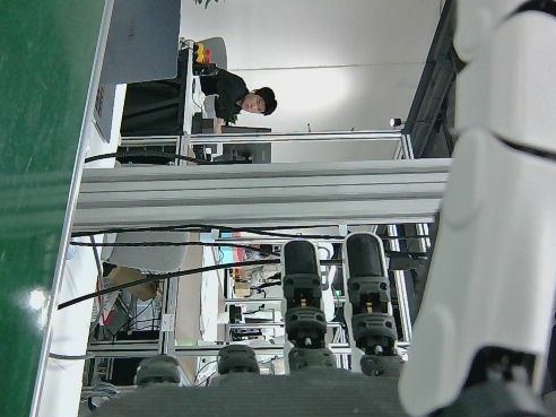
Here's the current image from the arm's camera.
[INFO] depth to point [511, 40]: 10.6 cm
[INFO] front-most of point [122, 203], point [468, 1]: Point [468, 1]
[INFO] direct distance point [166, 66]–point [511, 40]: 114.1 cm
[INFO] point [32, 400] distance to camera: 28.5 cm
